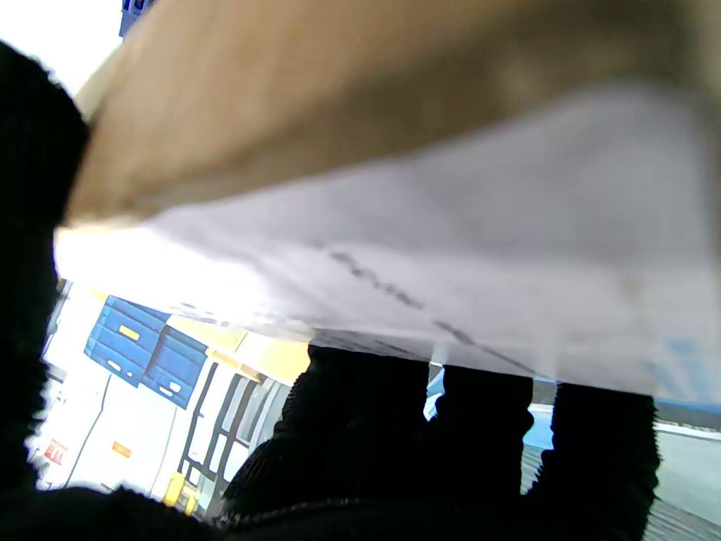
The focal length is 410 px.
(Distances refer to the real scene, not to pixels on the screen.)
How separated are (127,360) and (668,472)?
49.5 centimetres

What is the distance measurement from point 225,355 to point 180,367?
5.3 centimetres

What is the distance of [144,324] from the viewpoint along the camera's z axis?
17.62 inches

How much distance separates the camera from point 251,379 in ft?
1.251

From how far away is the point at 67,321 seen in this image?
492 millimetres

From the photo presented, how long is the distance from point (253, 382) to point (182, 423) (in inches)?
3.39

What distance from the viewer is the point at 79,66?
0.584 metres

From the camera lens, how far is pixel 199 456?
0.382m

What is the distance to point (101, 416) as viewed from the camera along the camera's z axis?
438 millimetres

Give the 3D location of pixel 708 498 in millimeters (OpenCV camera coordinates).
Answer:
(239, 156, 264)

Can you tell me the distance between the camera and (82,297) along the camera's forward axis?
1.624ft

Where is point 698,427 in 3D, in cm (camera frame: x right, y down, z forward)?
(24.3, 11.2, 27.9)

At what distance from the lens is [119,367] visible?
44.4 cm

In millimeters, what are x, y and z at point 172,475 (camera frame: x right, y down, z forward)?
(-177, 193, 391)

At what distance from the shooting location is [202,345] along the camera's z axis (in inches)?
16.25

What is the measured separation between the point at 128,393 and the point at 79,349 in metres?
0.094
